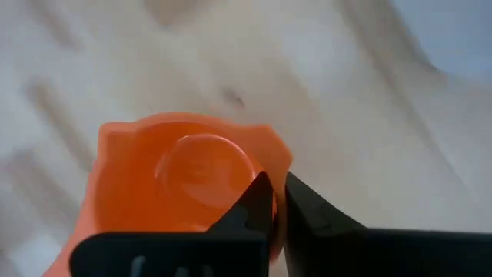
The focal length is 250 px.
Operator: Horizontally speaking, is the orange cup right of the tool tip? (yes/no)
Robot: No.
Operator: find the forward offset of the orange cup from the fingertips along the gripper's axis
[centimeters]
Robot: 2.2 centimeters.
